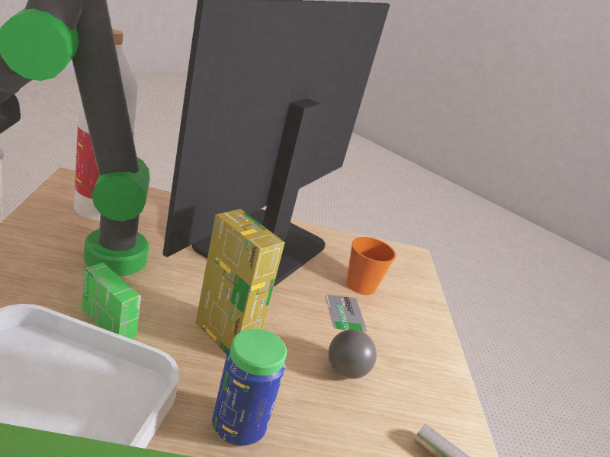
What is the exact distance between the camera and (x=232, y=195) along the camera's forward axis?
0.83 meters

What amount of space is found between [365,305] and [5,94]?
604 millimetres

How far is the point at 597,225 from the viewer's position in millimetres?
3382

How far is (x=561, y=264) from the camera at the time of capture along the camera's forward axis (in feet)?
10.45

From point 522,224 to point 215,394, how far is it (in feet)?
10.70

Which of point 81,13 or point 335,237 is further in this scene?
point 335,237

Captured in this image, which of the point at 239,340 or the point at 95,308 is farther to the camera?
the point at 95,308

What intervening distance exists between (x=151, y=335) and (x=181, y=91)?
12.286 ft

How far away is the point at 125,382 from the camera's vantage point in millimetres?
664

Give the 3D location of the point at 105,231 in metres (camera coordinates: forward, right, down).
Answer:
(0.820, -0.295, 0.005)

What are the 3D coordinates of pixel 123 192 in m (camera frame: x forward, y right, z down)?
(0.774, -0.254, -0.051)

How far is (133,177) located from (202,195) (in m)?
0.10

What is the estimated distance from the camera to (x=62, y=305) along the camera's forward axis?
0.76 meters

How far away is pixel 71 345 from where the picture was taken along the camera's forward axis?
69.5 centimetres

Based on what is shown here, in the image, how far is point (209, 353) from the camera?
745 mm

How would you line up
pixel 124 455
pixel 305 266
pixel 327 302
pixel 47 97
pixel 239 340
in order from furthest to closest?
pixel 47 97 > pixel 305 266 > pixel 327 302 > pixel 239 340 > pixel 124 455

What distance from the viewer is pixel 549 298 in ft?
9.21
